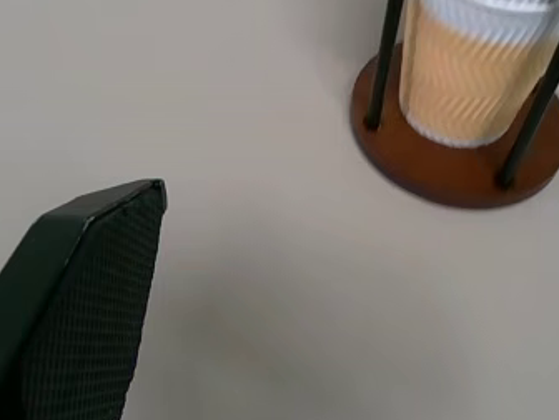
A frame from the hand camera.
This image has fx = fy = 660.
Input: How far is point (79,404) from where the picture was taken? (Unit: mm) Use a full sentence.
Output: Point (79,404) appears at a camera distance of 73 mm.
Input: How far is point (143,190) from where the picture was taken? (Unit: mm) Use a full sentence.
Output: Point (143,190) appears at a camera distance of 97 mm.
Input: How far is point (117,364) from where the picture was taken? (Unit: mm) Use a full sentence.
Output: Point (117,364) appears at a camera distance of 85 mm.
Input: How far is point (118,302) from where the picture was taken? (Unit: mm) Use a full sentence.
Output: Point (118,302) appears at a camera distance of 85 mm.
